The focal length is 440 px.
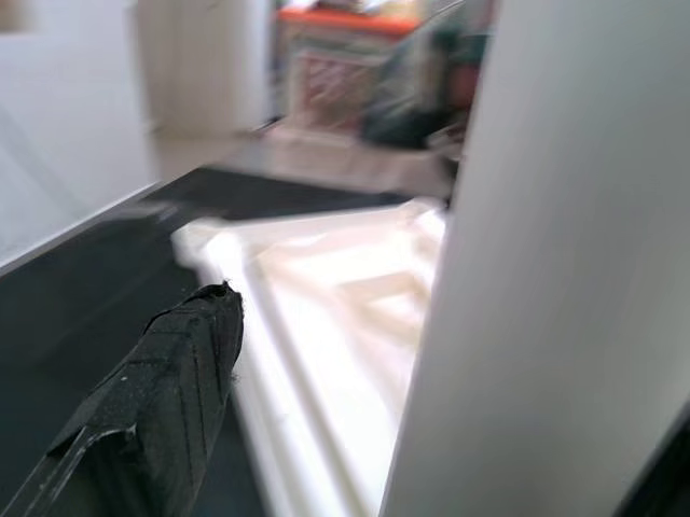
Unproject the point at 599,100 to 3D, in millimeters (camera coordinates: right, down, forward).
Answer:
(22, -13, 37)

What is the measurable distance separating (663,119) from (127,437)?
6.9 centimetres

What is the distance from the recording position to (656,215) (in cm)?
3.8

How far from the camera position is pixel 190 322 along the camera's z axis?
0.08 meters

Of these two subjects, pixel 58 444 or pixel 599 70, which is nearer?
pixel 599 70

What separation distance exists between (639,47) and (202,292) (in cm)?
9.1

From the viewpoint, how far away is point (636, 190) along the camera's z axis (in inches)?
1.49

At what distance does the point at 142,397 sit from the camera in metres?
0.06

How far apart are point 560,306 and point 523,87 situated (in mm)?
22

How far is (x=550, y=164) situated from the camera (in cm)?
4.1

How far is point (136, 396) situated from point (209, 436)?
17 mm

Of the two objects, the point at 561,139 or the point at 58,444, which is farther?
the point at 58,444

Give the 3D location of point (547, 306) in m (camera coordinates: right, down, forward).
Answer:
(0.020, 0.005, 0.044)

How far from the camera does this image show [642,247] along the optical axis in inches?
1.53

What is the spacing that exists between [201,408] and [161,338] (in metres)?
0.01

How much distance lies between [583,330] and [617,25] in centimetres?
2.7

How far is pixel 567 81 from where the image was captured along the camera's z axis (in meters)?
0.04

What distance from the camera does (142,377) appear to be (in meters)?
0.07

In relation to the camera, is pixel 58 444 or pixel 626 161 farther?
pixel 58 444

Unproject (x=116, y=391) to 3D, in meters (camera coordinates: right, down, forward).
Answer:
(-0.034, 0.020, 0.065)

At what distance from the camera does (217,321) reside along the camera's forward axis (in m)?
0.09
